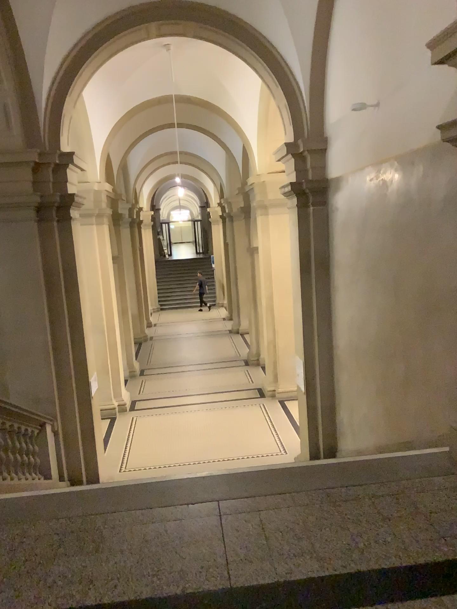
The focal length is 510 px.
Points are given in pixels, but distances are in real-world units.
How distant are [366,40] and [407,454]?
341 cm

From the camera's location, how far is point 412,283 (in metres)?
4.11

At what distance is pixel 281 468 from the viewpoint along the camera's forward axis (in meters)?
3.05

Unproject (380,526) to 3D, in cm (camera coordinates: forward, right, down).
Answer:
(245, 73, 108)

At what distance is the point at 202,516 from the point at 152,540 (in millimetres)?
299

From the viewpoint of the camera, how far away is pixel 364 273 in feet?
16.4

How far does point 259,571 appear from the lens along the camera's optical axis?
7.21 ft

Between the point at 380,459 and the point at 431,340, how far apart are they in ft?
4.22

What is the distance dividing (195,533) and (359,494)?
0.91 meters

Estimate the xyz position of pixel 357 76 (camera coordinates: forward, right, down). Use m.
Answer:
(4.52, 1.14, -2.02)

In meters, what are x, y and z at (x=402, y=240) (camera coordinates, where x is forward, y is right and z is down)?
(4.21, 1.43, -0.52)

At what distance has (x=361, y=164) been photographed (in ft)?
15.5

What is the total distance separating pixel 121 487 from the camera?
2984 mm

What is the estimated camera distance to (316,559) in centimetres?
225

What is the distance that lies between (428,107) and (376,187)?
1.05 m

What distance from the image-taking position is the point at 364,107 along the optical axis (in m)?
4.49

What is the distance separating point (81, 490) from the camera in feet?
9.71
